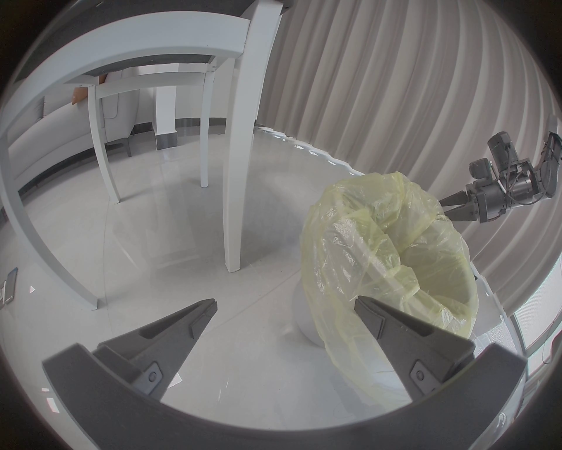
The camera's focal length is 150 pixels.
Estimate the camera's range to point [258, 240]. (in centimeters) 40.0cm
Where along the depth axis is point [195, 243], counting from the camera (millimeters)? 344mm
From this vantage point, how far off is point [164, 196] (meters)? 0.438m
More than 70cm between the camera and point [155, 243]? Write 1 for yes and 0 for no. 0
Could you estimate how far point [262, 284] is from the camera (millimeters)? 312mm
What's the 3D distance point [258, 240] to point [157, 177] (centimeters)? 52.8cm
